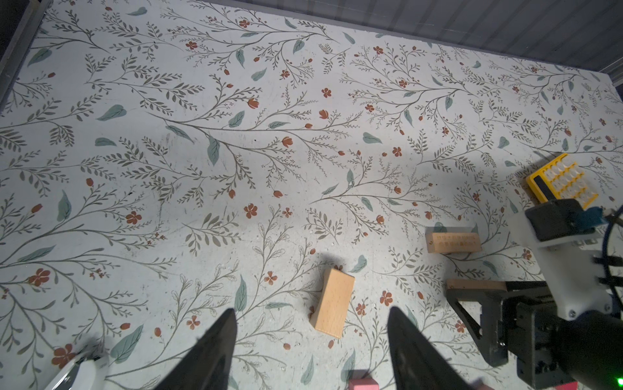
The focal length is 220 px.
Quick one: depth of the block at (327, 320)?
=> Estimated at 9.0 in.
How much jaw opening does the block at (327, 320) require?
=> Something like 1.2 in.
